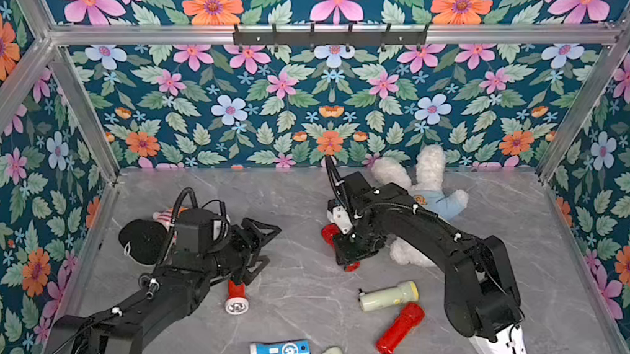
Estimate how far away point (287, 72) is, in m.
1.036
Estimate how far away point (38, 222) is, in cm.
95.6
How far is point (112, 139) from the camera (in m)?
1.187
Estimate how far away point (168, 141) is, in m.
1.187
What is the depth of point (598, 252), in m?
1.063
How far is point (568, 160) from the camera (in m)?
1.177
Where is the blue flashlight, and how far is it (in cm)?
(259, 353), 86.2 cm
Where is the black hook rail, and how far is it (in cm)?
(275, 39), 93.9 cm
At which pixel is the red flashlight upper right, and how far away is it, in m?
(412, 314), 0.926 m
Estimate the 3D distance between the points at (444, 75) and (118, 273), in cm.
87.5
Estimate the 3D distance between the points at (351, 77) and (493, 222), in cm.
50.9
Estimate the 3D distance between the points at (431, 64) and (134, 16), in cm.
64.5
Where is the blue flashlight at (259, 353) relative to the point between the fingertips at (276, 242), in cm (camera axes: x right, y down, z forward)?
-3.0, 20.9, -4.0
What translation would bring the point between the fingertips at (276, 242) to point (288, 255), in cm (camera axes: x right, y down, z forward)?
1.6, 4.0, 15.4
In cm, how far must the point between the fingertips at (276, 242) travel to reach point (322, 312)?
19.2
